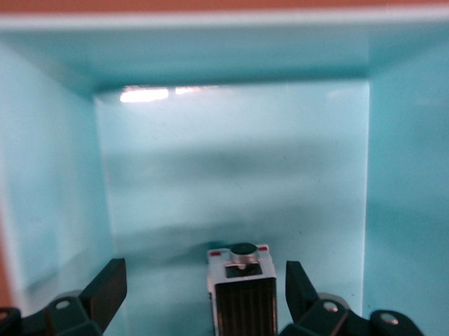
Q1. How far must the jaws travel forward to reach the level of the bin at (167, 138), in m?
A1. 0.062 metres

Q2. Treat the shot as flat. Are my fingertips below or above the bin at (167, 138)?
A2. below

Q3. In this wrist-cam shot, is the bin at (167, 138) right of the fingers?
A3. no

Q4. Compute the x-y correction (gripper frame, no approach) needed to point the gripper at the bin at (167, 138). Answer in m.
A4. 0.035 metres left, then 0.078 metres up

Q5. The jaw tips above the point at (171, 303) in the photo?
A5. yes

